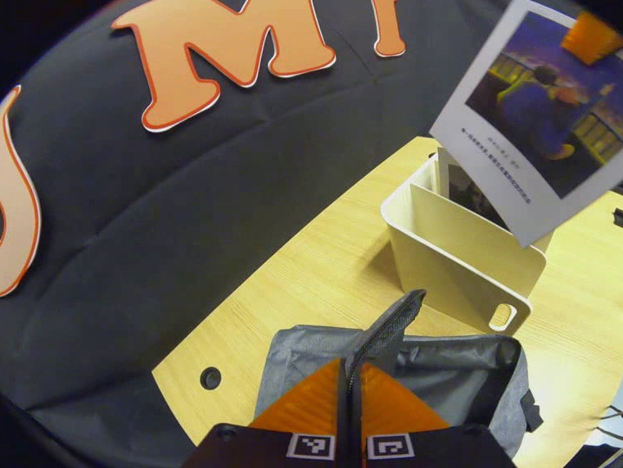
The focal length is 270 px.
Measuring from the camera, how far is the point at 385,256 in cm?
51.7

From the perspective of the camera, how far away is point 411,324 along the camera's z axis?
0.392 m

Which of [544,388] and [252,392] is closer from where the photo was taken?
[544,388]

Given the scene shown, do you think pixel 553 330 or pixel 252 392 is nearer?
pixel 553 330

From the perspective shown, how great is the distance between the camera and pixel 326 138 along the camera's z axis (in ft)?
1.820

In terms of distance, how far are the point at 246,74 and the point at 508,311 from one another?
62.0cm

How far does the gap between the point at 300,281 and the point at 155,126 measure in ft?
1.420

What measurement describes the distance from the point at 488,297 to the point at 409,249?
0.426ft

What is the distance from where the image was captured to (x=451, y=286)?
0.317 metres

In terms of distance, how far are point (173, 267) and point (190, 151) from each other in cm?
23.7

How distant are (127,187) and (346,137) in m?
0.488

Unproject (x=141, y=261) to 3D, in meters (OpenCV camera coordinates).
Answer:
(-0.299, 0.044, 0.385)

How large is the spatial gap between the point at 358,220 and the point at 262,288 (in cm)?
28.8

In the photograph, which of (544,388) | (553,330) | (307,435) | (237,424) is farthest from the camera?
(237,424)

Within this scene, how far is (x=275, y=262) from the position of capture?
1.991 ft

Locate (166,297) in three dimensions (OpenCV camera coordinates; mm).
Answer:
(-292, 132, 450)

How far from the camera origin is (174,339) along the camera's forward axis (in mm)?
501

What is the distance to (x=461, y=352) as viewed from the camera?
0.277 metres

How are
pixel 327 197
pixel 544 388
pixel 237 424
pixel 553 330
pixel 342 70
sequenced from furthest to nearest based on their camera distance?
pixel 327 197 → pixel 342 70 → pixel 237 424 → pixel 553 330 → pixel 544 388

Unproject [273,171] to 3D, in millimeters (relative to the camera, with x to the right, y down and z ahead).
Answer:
(-78, -141, 504)

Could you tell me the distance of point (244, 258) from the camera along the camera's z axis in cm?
56.2

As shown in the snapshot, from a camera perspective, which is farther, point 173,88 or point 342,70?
point 342,70

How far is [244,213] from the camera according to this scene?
1.665ft
